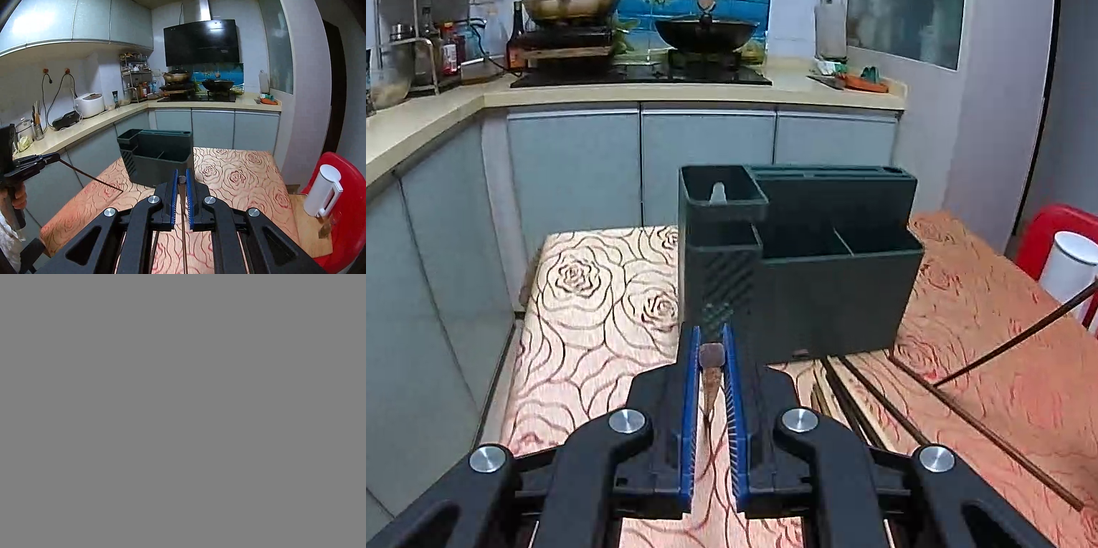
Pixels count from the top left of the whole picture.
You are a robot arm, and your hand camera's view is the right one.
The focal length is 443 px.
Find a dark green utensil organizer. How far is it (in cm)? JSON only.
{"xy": [814, 281], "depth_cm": 34.3}
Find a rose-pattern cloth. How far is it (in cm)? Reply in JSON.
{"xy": [592, 297], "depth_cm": 46.5}
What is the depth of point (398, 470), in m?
0.544
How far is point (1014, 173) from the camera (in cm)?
100.1
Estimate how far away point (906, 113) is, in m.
1.158
